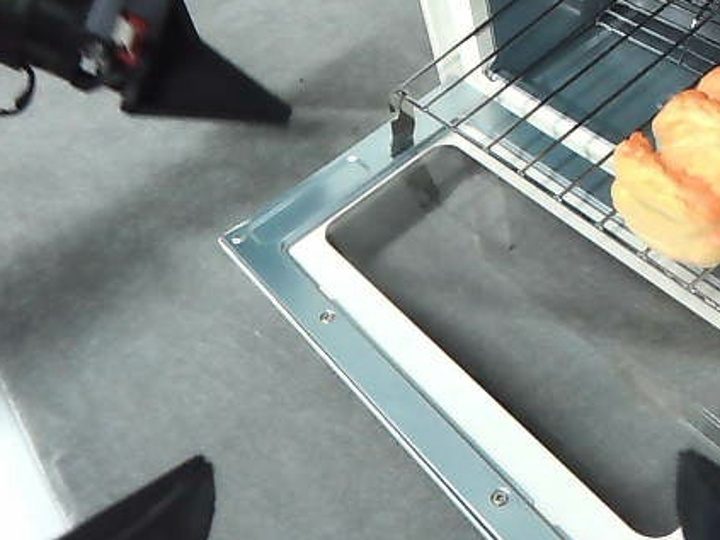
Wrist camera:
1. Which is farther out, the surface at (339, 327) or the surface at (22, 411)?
Farther: the surface at (22, 411)
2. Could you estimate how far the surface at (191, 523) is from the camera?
About 0.114 meters from the camera.
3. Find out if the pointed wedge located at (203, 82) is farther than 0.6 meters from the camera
No.
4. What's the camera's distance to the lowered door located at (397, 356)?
The depth is 0.351 meters.
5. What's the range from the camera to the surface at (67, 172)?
About 0.558 meters.
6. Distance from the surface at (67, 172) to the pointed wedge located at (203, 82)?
approx 0.205 meters
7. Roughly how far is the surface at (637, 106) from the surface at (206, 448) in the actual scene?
It's about 0.292 meters.
